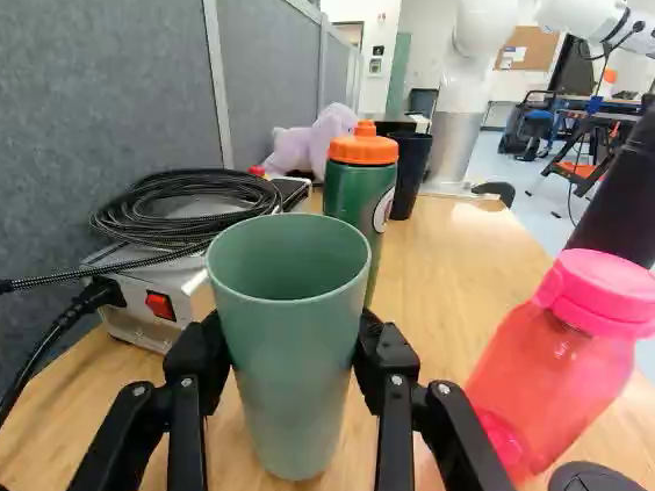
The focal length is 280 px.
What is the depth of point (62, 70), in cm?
28.8
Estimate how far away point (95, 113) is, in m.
0.332
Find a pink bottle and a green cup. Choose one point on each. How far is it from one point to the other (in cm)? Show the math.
Pink bottle: at (555, 365), depth ~ 14.6 cm
Green cup: at (289, 272), depth ~ 16.4 cm
Difference across the image ~ 15.2 cm
Depth difference = 16.4 - 14.6 = 1.8 cm
Distance = sqrt(difference across the image**2 + depth difference**2) = sqrt(15.2**2 + 1.8**2) = 15.3 cm
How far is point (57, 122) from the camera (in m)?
0.294
